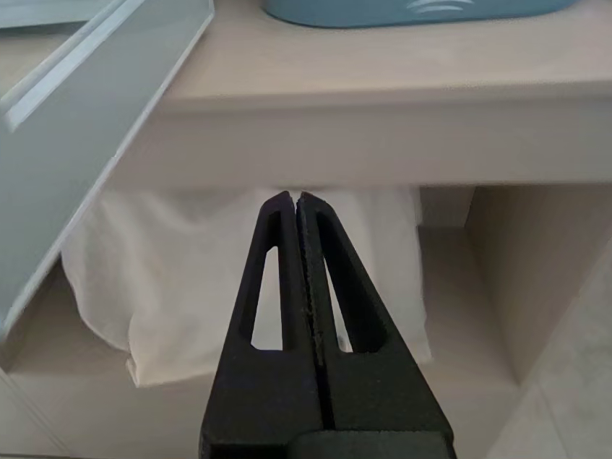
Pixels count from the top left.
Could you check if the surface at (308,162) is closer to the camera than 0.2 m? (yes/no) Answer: No
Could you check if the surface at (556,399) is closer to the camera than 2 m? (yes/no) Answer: Yes
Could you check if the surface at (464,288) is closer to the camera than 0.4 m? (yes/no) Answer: No
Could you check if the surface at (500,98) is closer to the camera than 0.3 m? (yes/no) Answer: No
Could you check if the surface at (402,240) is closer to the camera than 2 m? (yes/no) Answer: Yes
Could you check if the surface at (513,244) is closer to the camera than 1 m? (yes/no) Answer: Yes
